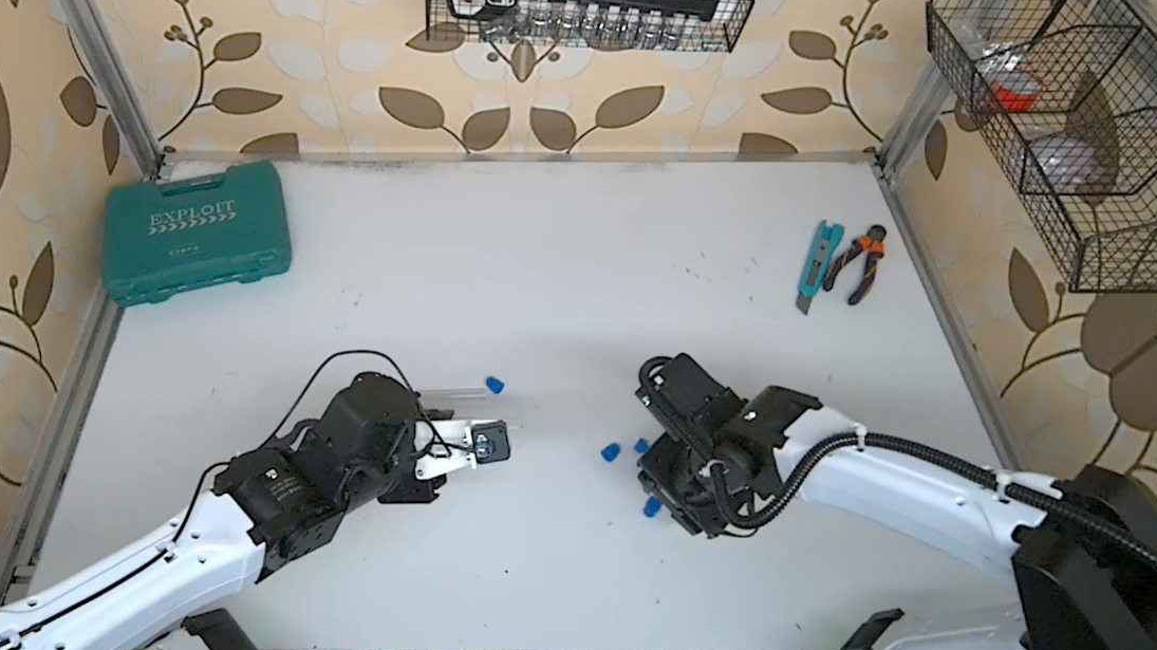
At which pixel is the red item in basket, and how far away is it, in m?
(1015, 91), 0.823 m
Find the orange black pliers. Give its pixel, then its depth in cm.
(871, 247), 110.5 cm
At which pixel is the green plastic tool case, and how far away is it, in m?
(173, 235), 1.074 m
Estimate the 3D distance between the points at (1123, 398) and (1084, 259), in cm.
30.8
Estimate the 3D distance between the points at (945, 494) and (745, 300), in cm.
57.0
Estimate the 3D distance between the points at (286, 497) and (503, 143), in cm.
77.4
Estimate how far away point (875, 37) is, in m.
1.092
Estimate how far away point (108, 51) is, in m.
1.098
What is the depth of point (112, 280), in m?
1.025
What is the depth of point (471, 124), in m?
1.220
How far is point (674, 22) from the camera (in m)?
0.879
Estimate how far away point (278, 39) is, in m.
1.089
